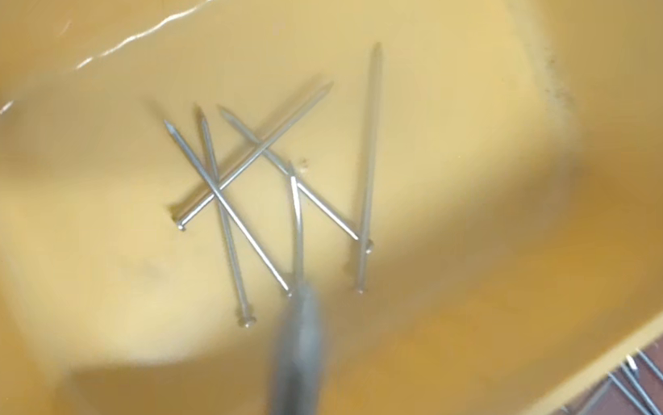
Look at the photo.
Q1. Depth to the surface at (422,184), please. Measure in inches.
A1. roughly 8.9 in

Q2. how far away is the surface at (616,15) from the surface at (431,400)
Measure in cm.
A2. roughly 13.8 cm

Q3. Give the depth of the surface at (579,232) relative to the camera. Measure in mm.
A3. roughly 220 mm

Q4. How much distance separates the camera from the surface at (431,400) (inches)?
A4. roughly 7.0 in

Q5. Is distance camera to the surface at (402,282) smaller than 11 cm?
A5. no

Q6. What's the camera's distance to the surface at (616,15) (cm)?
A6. roughly 20.1 cm

